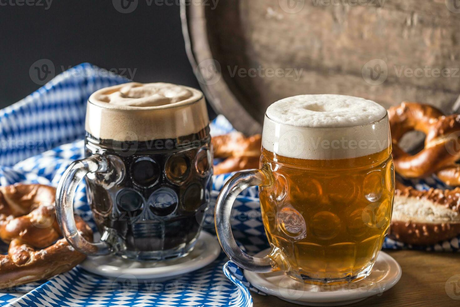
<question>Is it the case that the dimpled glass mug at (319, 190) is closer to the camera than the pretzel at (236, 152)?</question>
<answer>Yep.</answer>
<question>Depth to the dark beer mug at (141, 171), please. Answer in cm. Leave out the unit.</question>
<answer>62.1</answer>
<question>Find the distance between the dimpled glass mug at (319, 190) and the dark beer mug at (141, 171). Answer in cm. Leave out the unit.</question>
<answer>14.8</answer>
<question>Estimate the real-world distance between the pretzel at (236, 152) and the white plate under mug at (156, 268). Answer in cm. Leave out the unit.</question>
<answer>22.6</answer>
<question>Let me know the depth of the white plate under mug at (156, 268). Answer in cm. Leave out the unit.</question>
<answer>63.8</answer>
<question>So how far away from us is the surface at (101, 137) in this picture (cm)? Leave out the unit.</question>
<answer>62.3</answer>
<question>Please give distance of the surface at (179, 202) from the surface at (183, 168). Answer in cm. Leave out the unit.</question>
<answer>2.9</answer>
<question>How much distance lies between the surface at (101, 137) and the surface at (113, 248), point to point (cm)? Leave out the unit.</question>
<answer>9.9</answer>
